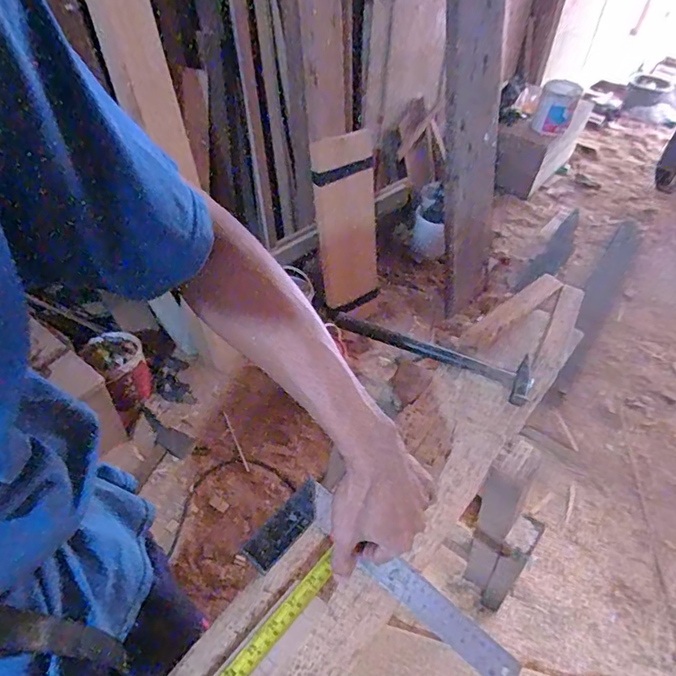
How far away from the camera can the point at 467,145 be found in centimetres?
205.1

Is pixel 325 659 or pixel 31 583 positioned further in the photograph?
pixel 325 659

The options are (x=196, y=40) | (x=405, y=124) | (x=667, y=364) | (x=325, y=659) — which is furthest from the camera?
(x=405, y=124)

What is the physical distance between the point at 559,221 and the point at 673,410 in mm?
1146

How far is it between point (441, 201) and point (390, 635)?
1.75 m

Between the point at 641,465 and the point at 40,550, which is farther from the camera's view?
the point at 641,465

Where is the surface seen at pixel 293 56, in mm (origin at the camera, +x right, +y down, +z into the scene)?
(-139, -848, 1602)

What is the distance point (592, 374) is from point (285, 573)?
1714mm

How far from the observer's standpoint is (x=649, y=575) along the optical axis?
1.45 meters

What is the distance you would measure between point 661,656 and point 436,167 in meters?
1.83

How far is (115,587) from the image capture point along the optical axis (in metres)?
0.42

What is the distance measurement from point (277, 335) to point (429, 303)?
1.80 m

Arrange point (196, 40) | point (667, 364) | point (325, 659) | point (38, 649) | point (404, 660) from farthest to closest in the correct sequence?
point (667, 364), point (196, 40), point (404, 660), point (325, 659), point (38, 649)

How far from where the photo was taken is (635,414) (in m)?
1.85

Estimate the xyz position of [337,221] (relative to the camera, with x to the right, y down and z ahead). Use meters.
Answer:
(-0.008, -0.409, 1.841)

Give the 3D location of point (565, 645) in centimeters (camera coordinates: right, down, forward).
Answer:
(54.6, 74.3, 122.1)

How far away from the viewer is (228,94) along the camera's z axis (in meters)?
1.55

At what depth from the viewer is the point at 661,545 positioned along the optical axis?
1.52 m

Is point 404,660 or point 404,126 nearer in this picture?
point 404,660

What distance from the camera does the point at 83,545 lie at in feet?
1.27

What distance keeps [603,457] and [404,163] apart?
56.16 inches

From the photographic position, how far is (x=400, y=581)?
0.58 m

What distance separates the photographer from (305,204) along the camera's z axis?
1774 mm
